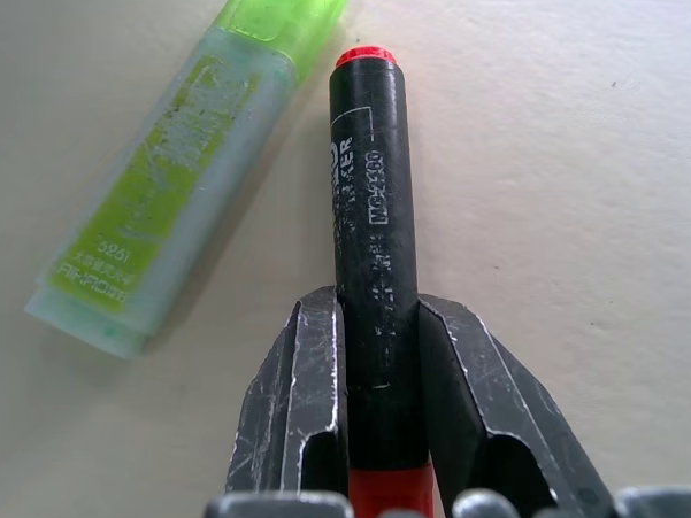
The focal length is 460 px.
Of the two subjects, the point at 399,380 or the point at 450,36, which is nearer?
the point at 399,380

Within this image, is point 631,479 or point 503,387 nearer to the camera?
point 503,387

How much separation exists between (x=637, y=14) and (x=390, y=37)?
0.249ft

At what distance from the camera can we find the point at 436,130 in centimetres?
11.9

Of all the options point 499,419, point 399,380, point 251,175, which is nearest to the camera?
point 499,419

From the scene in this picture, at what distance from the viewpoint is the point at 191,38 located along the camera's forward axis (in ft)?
0.407

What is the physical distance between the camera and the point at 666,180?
0.386 ft

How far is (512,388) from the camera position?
0.065 m

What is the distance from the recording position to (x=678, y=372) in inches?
4.06

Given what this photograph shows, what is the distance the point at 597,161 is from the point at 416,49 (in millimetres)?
57

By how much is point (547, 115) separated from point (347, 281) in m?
0.075

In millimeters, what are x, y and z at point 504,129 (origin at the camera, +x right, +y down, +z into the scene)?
(42, -34, 119)

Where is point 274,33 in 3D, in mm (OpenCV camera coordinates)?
(-18, -56, 110)

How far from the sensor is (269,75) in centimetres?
10.9

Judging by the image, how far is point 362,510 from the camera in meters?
0.081

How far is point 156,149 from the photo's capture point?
101 millimetres

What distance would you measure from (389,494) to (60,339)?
3.09 inches

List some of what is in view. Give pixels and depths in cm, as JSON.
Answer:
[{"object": "red marker", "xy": [367, 245], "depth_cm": 9.1}]
